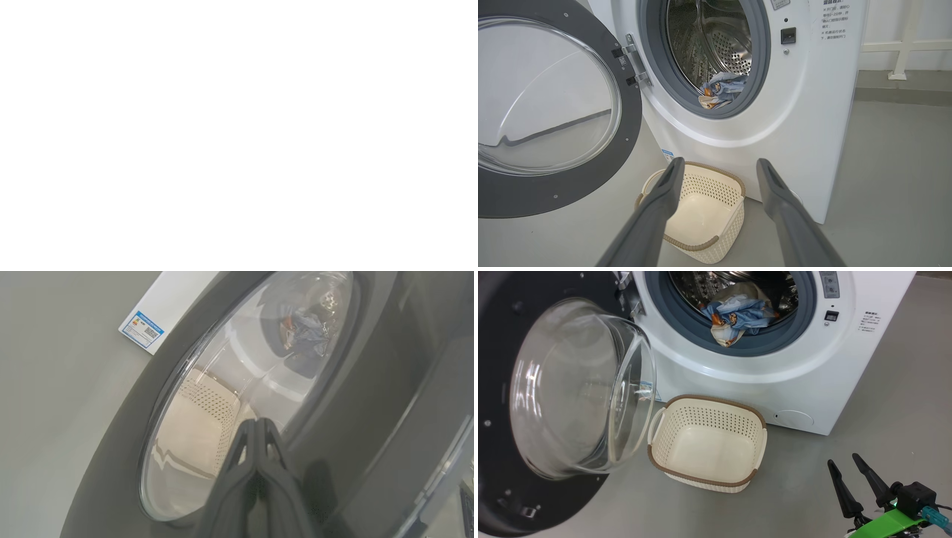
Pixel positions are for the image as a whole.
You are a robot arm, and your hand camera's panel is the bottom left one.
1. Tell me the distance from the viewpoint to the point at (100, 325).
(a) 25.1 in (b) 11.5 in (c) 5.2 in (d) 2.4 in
a
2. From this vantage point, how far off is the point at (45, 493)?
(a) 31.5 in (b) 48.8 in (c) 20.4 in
c
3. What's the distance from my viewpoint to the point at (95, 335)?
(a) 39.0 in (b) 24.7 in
b
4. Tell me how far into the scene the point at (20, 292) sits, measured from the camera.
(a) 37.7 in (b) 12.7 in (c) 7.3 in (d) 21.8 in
d
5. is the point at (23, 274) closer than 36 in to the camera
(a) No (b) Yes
b
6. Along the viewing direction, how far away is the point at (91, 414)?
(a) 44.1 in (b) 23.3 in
b
